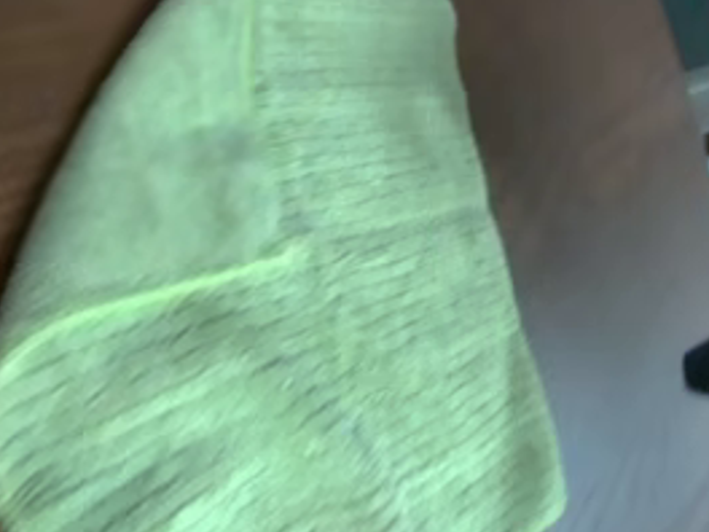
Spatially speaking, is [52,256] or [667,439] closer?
[52,256]

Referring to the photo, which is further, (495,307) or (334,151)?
(495,307)

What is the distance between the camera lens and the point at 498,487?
437 mm

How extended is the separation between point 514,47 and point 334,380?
10.95 inches

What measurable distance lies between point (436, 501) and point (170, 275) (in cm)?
17.6

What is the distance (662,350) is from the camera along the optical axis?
633 millimetres

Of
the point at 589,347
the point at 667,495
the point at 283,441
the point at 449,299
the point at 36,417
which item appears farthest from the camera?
the point at 667,495

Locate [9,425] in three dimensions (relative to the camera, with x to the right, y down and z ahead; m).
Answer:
(-0.097, 0.045, 0.247)

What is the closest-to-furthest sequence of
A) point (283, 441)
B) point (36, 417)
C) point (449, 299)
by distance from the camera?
point (36, 417)
point (283, 441)
point (449, 299)

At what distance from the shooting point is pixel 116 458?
272 mm

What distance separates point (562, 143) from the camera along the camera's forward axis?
1.856ft

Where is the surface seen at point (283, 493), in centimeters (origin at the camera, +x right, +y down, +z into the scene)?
(-2.6, 8.3, 32.4)

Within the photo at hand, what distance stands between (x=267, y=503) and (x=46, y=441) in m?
0.092

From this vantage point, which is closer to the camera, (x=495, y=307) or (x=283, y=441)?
(x=283, y=441)

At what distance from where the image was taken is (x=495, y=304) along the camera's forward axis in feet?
1.520

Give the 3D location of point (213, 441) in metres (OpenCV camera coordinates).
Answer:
(-0.049, 0.060, 0.303)

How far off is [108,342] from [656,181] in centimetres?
52.5

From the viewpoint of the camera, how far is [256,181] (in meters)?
0.339

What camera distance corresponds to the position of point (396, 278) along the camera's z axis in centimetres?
40.2

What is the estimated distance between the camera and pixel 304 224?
0.358 m

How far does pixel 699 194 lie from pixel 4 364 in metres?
0.666

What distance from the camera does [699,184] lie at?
2.527 ft

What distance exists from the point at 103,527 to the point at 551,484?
26.4cm
